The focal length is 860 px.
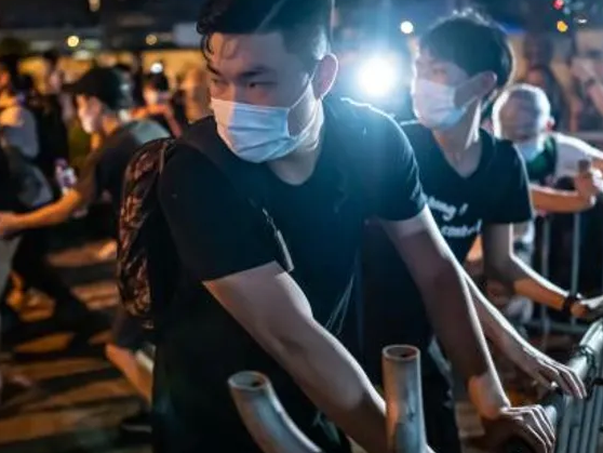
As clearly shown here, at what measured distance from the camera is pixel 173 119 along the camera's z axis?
8.50 metres

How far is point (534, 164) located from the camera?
5140 mm

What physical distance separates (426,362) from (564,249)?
141 inches

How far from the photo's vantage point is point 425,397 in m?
3.12

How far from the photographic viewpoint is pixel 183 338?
2178mm

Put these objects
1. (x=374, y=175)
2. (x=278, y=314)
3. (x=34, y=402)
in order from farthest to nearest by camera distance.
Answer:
(x=34, y=402)
(x=374, y=175)
(x=278, y=314)

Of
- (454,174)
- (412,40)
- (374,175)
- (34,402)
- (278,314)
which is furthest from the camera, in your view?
(412,40)

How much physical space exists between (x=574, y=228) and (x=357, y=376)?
14.7 feet

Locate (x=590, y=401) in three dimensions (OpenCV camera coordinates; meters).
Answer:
(0.80, 0.49, 2.41)

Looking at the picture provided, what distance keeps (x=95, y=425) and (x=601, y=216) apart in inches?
151

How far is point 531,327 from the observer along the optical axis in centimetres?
611

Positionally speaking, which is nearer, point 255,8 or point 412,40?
point 255,8

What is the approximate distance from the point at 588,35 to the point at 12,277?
7.38 metres

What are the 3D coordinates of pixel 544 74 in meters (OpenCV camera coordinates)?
(2.24, -1.40, 8.04)

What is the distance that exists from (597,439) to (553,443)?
2.89ft

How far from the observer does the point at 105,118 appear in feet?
16.6

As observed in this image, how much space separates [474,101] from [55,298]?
200 inches

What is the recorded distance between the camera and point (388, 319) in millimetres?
3173

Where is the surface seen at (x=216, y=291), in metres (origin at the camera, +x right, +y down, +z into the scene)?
(-0.18, 0.14, 1.83)

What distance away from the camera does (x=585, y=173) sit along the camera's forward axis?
4.24 metres

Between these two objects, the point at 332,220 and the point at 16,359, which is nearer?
the point at 332,220

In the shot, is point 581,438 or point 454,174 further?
point 454,174

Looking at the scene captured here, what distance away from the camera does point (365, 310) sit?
327 cm
